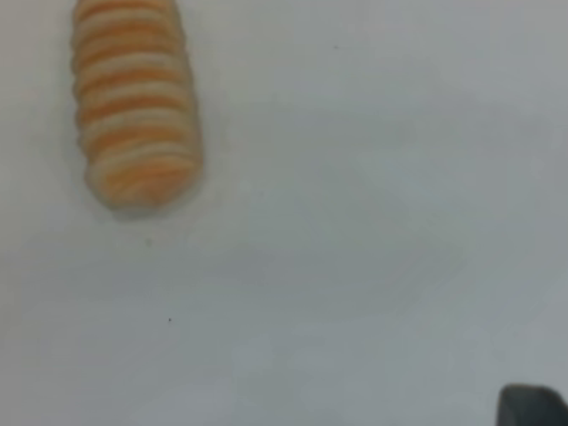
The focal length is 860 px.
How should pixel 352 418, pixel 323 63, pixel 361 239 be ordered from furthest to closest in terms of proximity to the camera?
pixel 323 63 > pixel 361 239 > pixel 352 418

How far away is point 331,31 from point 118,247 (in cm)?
18.4

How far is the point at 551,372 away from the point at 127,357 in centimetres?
21.0

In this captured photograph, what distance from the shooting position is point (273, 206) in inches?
18.37

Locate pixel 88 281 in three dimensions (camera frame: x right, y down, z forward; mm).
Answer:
(-100, 36, 444)

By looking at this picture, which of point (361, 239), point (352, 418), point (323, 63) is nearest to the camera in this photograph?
point (352, 418)

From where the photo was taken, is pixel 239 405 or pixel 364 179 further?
pixel 364 179

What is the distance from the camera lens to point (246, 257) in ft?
1.484

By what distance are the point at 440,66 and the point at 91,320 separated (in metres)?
0.248

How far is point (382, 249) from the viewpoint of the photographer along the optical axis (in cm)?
45.6

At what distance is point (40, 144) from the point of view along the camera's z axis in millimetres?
481

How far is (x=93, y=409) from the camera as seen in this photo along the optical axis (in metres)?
0.414

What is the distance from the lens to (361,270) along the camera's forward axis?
450mm

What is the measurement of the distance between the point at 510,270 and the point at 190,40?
8.95 inches

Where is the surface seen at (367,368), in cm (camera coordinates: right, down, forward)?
(4.1, 7.7, 42.6)

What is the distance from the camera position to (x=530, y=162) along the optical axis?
483 millimetres

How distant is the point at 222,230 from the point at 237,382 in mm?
83

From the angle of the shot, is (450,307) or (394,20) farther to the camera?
(394,20)

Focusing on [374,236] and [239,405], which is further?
[374,236]

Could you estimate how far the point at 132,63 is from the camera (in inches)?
18.06

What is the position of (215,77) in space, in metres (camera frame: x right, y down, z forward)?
(-0.040, -0.079, 0.504)

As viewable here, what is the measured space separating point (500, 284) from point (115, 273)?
0.200 m

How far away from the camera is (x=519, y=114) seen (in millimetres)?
497
